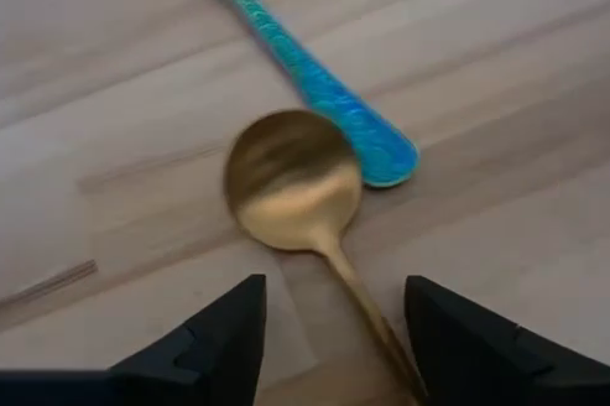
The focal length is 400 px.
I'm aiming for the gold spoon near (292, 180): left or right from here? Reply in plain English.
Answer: With the gripper as reference, the gold spoon near (292, 180) sits to the left.
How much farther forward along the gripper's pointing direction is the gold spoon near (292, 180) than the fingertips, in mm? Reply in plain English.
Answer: The approach-axis offset between the TCP and the gold spoon near (292, 180) is 12 millimeters.
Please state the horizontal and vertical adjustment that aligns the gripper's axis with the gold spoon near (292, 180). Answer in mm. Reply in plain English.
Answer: The in-plane displacement from the gripper axis to the gold spoon near (292, 180) amounts to 13 millimeters left and 30 millimeters up.
